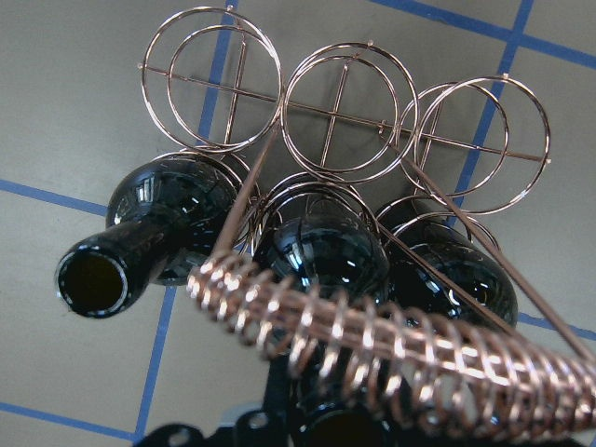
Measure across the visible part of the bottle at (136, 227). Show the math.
Physical size ≈ 5.5 cm
Edge pixels: (108, 206), (189, 268)
Apparent size = sqrt((189 - 108)^2 + (268 - 206)^2) = 102 px
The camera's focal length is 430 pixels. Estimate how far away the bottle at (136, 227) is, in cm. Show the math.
Depth = focal length * physical size / apparent size = 430 * 5.5 / 102 = 23.2 cm
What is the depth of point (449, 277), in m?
0.242
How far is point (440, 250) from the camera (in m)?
0.257
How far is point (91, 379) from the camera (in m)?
0.444
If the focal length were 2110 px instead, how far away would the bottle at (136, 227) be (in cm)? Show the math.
Depth = focal length * physical size / apparent size = 2110 * 5.5 / 102 = 113.8 cm
